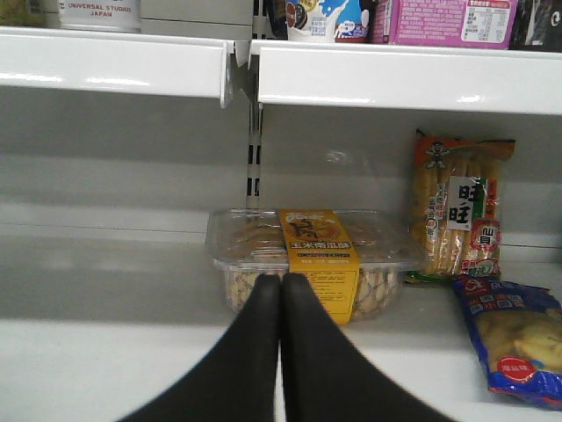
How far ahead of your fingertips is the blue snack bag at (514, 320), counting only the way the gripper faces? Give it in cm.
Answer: Around 27.0 centimetres forward.
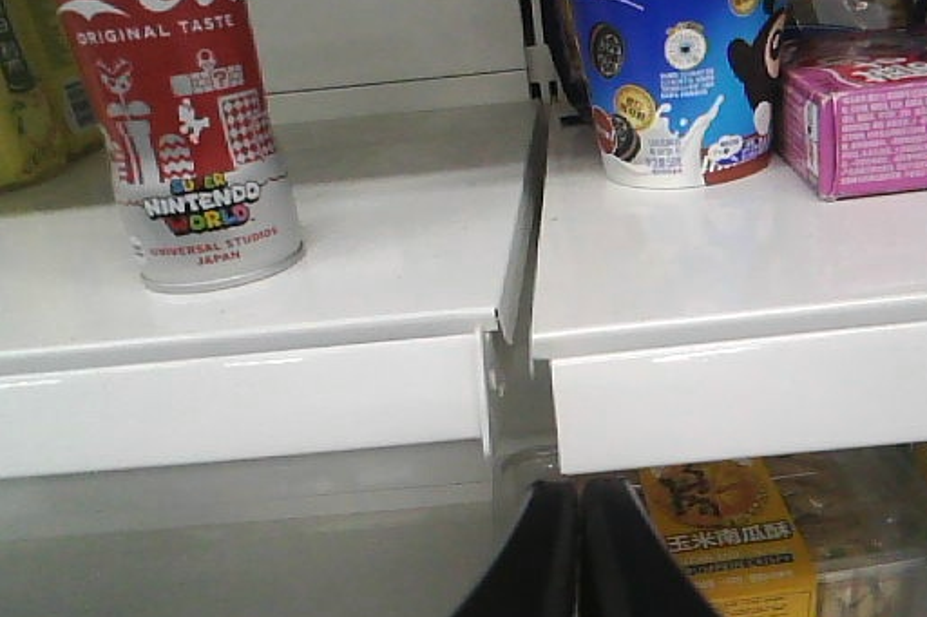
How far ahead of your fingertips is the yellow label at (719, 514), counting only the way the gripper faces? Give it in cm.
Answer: Around 30.7 centimetres forward.
